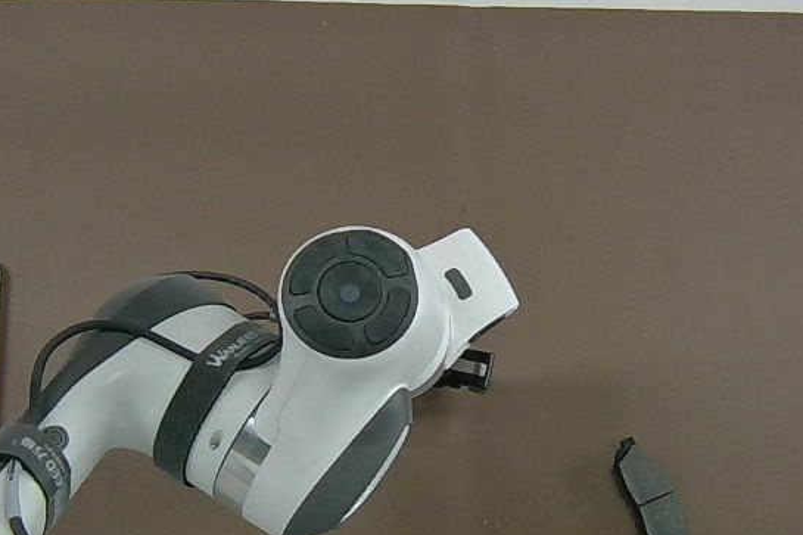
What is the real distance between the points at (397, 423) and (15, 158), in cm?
54.4
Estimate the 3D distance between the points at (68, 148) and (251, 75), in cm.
17.6
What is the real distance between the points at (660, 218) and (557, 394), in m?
0.182
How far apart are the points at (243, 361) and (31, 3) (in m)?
0.574
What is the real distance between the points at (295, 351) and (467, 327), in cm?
16.8
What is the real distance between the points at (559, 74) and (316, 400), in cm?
52.5
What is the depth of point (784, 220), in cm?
90.0
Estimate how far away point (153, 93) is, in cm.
92.2
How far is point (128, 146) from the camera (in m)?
0.905
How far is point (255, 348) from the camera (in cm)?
56.2
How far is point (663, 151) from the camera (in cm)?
91.6
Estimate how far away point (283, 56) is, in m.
0.926
